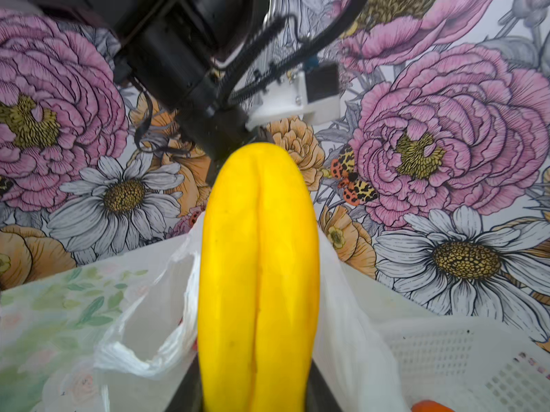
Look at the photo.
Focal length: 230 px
Between the point at (x=344, y=180) and the point at (x=85, y=367), the nearer to the camera turns out to be the point at (x=85, y=367).
Between the point at (x=187, y=161) and the point at (x=55, y=92), the object deeper in the scene is the point at (x=187, y=161).
From the point at (x=85, y=367) to the point at (x=257, y=375) it is 421 mm.
The z-distance from the camera to the point at (x=435, y=260) is 557 mm.
Along the camera's viewing axis, the point at (x=257, y=375) is 67 mm out.
In this image, the depth of the point at (x=442, y=160) is roughly 522 mm.
The point at (x=442, y=160) lies at a distance from the point at (x=344, y=180) of about 216 mm.
